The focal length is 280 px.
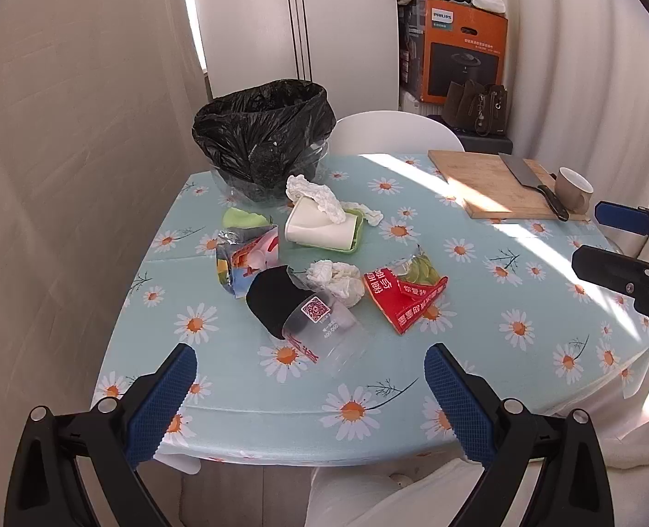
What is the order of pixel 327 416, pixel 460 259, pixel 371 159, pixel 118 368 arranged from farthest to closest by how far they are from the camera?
1. pixel 371 159
2. pixel 460 259
3. pixel 118 368
4. pixel 327 416

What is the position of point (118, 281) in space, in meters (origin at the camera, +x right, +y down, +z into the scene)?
(-0.529, 0.046, 0.589)

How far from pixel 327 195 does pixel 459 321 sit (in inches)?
9.35

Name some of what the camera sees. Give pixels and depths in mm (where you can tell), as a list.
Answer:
- crumpled white tissue (338, 280): 341 mm
- black bag (264, 129): 376 mm
- clear plastic cup (324, 331)
- red wrapper (402, 299): 338 mm
- green tray (358, 237): 403 mm
- colourful foil packet (243, 257): 328 mm

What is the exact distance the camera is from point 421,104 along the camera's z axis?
1.139m

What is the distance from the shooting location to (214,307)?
1.175ft

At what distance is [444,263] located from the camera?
390mm

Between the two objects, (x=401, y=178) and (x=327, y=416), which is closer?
(x=327, y=416)

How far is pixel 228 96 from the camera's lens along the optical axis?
49.4 cm

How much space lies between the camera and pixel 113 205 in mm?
575

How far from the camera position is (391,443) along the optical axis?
0.233 meters

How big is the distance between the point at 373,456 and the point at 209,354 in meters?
0.221

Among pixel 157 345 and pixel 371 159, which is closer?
pixel 157 345

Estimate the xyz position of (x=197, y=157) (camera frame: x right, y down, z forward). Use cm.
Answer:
(-54.8, -46.4, 108.4)

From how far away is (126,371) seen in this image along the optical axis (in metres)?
0.287

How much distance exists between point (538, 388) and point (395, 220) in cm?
34.1

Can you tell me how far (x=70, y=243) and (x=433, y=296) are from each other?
2.240ft

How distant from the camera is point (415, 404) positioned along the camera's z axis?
0.260 m
